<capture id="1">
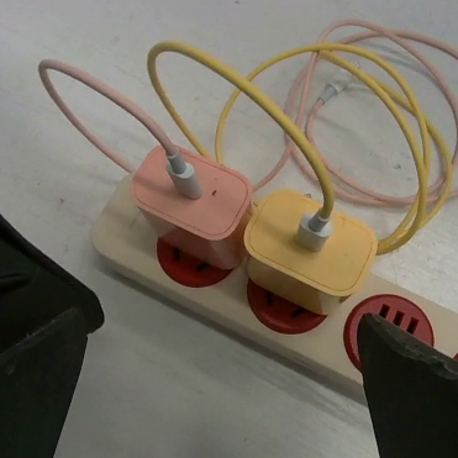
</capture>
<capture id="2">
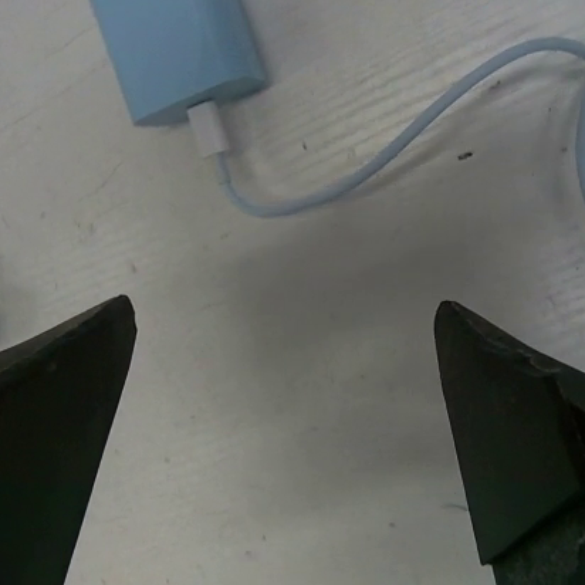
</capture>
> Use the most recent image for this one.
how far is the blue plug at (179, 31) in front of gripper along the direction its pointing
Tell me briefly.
Roughly 7.1 cm.
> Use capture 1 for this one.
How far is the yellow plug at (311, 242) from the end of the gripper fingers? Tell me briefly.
Distance is 3.9 cm.
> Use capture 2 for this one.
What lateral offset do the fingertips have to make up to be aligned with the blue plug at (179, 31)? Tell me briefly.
Looks like 3.2 cm to the left.
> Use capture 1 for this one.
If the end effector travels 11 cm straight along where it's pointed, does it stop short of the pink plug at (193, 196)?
no
